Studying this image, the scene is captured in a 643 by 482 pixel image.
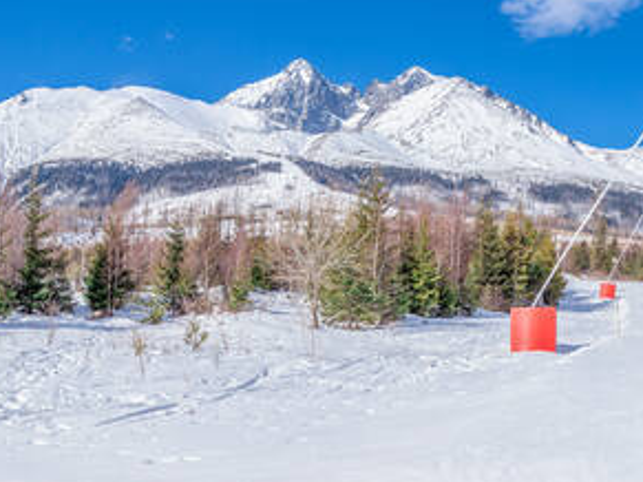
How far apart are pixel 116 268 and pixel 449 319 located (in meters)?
11.2

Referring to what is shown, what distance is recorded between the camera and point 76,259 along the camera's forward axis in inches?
2452

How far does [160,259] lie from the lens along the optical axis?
3756 cm

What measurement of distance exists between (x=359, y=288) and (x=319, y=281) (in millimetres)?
3484

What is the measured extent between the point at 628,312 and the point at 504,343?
14108 millimetres

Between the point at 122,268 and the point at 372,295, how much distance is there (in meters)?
9.98

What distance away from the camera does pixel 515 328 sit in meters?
18.9

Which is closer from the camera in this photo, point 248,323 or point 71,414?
point 71,414

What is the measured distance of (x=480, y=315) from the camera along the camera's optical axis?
39.1 meters

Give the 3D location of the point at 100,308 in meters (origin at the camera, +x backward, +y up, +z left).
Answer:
(-32.14, -2.05, 6.40)

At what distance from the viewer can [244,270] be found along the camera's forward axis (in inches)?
1579

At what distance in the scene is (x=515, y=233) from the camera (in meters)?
45.6

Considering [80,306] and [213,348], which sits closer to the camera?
[213,348]

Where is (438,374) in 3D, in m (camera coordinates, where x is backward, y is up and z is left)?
(-15.45, -2.13, -1.91)

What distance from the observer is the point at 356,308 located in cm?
2719

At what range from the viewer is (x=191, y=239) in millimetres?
45767

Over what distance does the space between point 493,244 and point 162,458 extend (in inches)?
1403

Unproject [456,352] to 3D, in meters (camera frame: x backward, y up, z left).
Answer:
(-20.78, -2.41, -2.94)

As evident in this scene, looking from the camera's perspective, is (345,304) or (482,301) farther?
(482,301)

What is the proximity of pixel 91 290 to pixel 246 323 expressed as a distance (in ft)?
29.6

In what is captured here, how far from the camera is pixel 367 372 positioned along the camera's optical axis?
16141 millimetres

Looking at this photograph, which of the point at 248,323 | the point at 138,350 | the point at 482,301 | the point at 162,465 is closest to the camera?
the point at 162,465

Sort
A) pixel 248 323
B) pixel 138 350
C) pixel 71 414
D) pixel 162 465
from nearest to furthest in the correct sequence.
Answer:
pixel 162 465 → pixel 71 414 → pixel 138 350 → pixel 248 323
